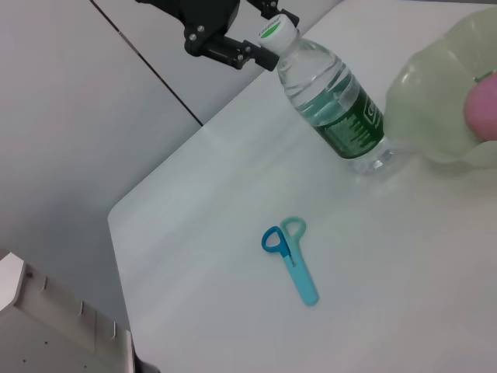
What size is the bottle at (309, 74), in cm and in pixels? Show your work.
Physical span ≈ 17.1 cm
Opposite edges: (264, 27), (389, 159)
Span in the image = √((389 − 264)² + (159 − 27)²) = 182 px
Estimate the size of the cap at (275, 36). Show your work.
Physical span ≈ 2.9 cm
Opposite edges: (266, 47), (290, 20)
Span in the image = √((290 − 266)² + (47 − 20)²) = 36 px
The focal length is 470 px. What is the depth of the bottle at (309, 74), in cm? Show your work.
Distance = focal length × physical span ÷ span in the image = 470 × 17.1 ÷ 182 = 44.2 cm
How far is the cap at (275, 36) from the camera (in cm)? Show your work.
Distance = focal length × physical span ÷ span in the image = 470 × 2.9 ÷ 36 = 37.9 cm
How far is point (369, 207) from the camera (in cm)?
46.6
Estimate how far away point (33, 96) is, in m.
0.744
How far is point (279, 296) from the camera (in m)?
0.456
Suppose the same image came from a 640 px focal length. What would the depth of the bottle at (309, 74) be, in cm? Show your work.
Distance = focal length × physical span ÷ span in the image = 640 × 17.1 ÷ 182 = 60.1 cm
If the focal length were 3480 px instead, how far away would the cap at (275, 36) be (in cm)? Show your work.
Distance = focal length × physical span ÷ span in the image = 3480 × 2.9 ÷ 36 = 280.3 cm
